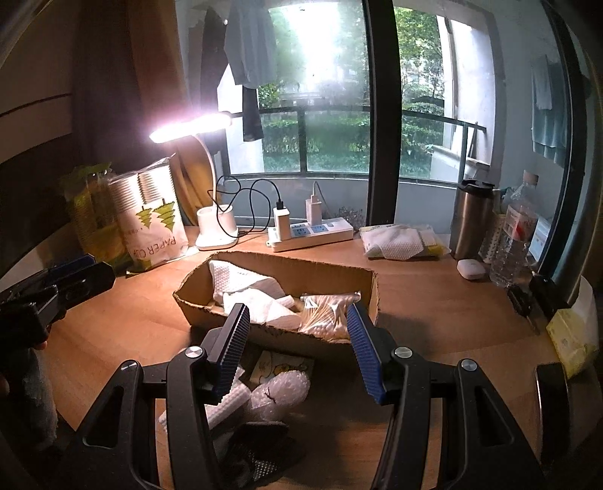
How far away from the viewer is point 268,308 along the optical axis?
0.32 m

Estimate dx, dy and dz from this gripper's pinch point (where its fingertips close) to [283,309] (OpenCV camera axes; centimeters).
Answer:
(-2.2, 5.1, 18.2)

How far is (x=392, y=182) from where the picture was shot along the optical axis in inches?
21.69

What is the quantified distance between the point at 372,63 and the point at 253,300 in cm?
59.9

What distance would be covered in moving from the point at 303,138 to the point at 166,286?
1.643 ft

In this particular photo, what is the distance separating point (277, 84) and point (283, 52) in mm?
101

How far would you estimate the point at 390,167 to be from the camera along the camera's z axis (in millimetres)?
531

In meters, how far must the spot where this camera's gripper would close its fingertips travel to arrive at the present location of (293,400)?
0.11

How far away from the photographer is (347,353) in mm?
221

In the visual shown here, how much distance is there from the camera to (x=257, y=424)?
6.44 inches

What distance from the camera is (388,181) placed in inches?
21.67

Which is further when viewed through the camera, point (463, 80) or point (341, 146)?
point (463, 80)

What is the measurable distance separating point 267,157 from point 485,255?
0.62 m

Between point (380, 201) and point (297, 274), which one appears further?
point (380, 201)

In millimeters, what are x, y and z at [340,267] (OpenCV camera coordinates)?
(60, 30, 325)

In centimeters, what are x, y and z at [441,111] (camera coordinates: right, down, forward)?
(116.1, -108.9, 138.1)

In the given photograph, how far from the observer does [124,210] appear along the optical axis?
1.213 ft

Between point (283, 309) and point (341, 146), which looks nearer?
point (283, 309)

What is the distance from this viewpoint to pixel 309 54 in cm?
45.6

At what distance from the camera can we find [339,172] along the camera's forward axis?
626 millimetres

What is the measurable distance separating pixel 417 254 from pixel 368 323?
0.40m

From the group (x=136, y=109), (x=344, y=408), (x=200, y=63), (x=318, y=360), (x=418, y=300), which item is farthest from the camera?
(x=200, y=63)

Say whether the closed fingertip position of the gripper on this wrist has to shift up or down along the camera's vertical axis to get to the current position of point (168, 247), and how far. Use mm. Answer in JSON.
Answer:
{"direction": "up", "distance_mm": 32}

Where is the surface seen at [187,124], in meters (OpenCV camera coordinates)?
(-0.193, -0.212, 0.332)

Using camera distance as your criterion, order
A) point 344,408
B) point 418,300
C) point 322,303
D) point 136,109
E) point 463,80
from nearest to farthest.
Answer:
point 344,408 → point 322,303 → point 418,300 → point 136,109 → point 463,80

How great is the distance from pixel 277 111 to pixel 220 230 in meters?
0.35

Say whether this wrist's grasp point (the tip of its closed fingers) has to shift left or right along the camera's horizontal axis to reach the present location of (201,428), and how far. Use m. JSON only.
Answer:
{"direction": "left", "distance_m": 0.026}
